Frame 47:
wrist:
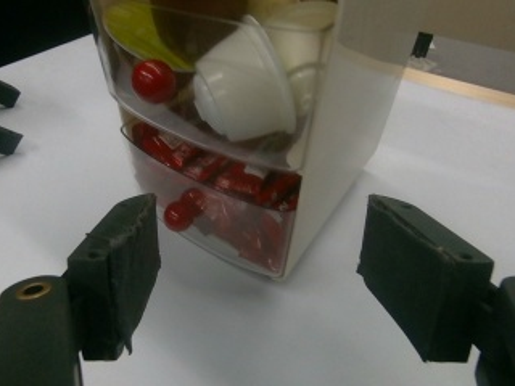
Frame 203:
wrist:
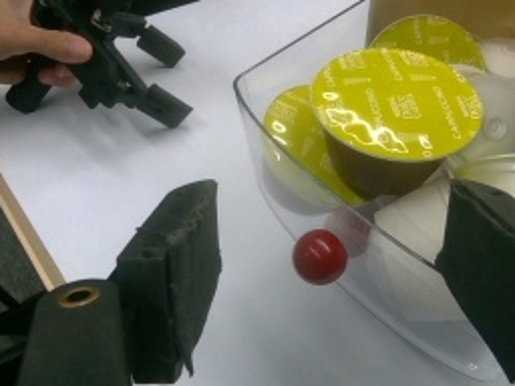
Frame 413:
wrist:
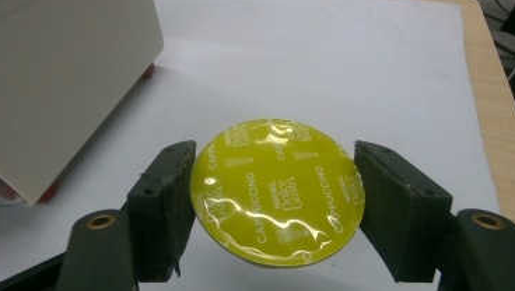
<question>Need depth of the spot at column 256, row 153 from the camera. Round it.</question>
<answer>10 cm</answer>
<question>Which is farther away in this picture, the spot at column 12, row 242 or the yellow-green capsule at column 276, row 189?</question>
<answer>the spot at column 12, row 242</answer>
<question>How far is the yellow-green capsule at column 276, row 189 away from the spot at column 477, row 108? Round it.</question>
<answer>25 cm</answer>
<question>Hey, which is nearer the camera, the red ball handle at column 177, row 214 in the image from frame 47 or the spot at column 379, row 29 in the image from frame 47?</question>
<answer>the spot at column 379, row 29 in the image from frame 47</answer>
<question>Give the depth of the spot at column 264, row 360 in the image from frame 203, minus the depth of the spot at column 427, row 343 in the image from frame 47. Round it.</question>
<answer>16 cm</answer>
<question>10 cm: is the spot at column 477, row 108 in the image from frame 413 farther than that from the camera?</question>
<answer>yes</answer>
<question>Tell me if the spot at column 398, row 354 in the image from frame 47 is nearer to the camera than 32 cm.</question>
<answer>yes</answer>
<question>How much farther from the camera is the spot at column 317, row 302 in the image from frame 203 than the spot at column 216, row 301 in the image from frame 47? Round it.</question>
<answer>4 cm</answer>
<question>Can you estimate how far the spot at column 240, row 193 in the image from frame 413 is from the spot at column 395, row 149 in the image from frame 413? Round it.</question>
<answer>15 cm</answer>
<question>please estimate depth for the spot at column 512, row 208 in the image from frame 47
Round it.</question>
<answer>29 cm</answer>
